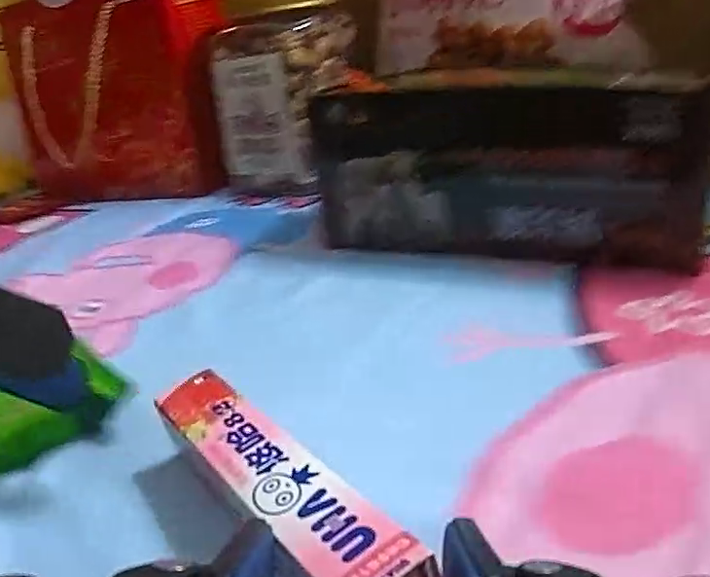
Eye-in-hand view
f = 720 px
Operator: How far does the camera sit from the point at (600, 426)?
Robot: The camera is 20.9 cm from the point at (600, 426).
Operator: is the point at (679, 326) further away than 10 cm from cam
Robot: yes
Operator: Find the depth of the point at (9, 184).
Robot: Approximately 69.8 cm.
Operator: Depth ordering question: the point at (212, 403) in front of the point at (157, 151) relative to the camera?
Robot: yes
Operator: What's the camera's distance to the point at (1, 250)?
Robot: It's 51.7 cm away.
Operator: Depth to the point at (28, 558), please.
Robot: About 19.2 cm from the camera.
